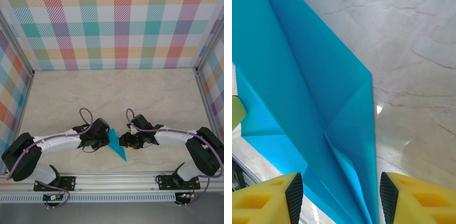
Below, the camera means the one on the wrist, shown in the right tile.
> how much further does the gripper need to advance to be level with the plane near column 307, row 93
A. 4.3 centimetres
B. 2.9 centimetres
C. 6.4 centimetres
A. 4.3 centimetres
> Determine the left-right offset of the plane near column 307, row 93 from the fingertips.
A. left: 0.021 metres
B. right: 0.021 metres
A. left: 0.021 metres
